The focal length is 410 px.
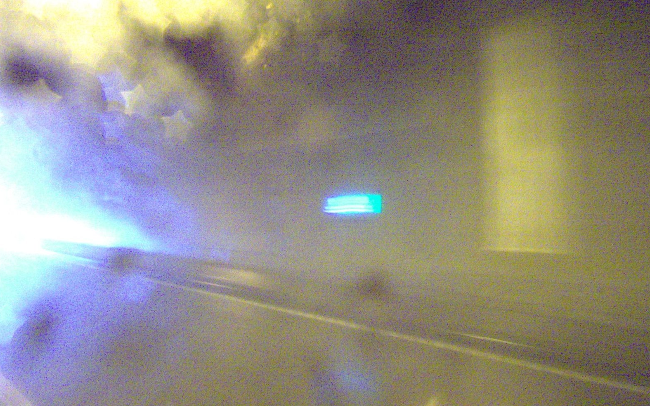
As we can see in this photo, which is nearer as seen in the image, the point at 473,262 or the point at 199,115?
the point at 473,262

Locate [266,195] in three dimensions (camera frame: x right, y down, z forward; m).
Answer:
(-1.25, -0.15, 8.70)

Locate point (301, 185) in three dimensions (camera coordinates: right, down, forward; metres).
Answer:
(-0.47, -0.34, 8.12)

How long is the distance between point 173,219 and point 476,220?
8.15 meters

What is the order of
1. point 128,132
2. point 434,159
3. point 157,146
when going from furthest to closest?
point 128,132
point 157,146
point 434,159

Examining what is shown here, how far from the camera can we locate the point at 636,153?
490 cm

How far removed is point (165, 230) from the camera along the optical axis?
11.2 meters

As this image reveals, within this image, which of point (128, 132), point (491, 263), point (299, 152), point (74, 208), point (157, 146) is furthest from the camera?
point (74, 208)

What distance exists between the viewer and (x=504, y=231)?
5.73m

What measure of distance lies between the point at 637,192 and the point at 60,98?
48.1 feet

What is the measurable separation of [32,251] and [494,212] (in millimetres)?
15263

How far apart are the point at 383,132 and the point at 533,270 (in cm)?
299

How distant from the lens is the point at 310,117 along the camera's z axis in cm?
778

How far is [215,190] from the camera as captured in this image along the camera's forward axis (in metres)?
9.91

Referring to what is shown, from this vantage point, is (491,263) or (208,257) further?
(208,257)

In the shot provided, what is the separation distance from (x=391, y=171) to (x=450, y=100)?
4.66ft

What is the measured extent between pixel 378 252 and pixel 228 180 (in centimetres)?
437

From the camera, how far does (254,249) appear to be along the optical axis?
346 inches

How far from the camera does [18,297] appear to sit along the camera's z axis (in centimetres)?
680

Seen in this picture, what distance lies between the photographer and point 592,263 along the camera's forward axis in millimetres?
5083

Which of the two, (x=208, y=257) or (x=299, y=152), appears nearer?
(x=299, y=152)

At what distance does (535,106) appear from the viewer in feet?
18.0

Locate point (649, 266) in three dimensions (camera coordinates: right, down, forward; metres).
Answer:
(3.61, 0.69, 4.77)
